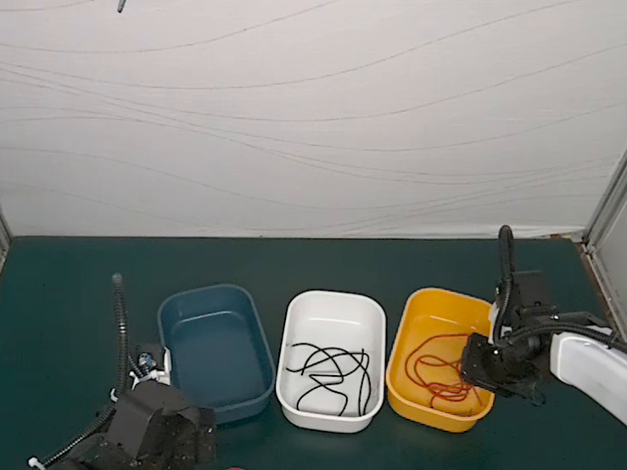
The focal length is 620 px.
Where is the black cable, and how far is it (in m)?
(327, 367), 1.042 m
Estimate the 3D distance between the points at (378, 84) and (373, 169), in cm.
19.0
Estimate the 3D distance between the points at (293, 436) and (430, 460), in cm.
21.7
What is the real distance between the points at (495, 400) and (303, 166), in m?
0.528
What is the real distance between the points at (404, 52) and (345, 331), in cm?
46.1
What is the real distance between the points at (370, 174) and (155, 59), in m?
0.438
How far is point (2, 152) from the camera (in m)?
1.097
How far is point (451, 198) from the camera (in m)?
1.200
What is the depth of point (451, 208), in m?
1.217
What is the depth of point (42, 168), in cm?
113.8
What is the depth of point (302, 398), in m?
0.986
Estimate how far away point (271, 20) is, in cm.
91.9
